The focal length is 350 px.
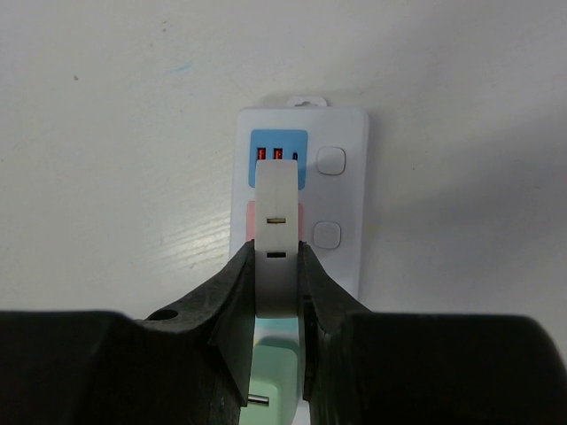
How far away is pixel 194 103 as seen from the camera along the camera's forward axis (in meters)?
0.244

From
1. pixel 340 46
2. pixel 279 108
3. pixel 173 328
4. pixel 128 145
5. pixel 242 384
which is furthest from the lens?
pixel 128 145

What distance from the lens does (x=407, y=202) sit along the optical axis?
0.215 m

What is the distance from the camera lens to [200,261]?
0.809ft

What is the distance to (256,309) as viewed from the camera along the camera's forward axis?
0.131 m

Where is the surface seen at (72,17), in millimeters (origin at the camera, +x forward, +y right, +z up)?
(263, -167, 148)

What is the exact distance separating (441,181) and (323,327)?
0.172 m

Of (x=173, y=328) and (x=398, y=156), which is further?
(x=398, y=156)

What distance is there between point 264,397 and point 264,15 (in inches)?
8.99

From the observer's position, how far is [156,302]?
10.06 inches

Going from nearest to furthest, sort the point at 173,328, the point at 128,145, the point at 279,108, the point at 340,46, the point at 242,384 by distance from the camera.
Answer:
1. the point at 173,328
2. the point at 242,384
3. the point at 279,108
4. the point at 340,46
5. the point at 128,145

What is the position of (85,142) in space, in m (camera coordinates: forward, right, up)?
(0.264, -0.157, 0.052)

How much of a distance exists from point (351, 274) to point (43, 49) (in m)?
0.289

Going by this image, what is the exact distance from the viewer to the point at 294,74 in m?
0.228

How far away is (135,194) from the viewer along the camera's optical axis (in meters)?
0.256

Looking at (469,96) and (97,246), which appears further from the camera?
(97,246)

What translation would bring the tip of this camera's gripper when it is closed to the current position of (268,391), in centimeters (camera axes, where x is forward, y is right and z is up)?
(1.1, -0.5, -6.5)

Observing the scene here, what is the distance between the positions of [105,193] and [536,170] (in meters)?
0.289

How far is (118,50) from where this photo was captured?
0.255m

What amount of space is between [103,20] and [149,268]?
0.188 meters

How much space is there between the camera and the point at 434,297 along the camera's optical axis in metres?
0.214

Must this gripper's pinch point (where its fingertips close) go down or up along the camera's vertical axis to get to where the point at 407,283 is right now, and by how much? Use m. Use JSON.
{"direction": "down", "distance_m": 0.027}

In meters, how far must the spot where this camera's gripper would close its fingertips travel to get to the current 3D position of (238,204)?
0.066

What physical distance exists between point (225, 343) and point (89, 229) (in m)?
0.230

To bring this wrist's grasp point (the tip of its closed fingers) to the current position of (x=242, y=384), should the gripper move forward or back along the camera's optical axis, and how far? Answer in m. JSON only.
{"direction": "back", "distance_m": 0.037}

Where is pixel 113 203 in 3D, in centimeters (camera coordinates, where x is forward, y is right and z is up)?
(26.0, -13.3, 0.6)

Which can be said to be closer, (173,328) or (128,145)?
(173,328)
